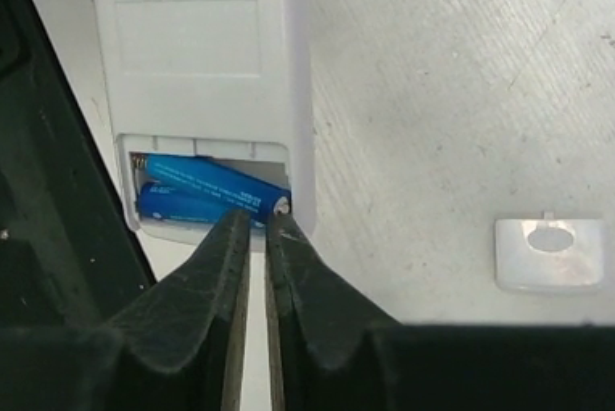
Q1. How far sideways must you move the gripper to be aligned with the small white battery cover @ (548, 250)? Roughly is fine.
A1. 5in to the right.

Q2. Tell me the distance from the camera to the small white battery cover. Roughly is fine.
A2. 12in.

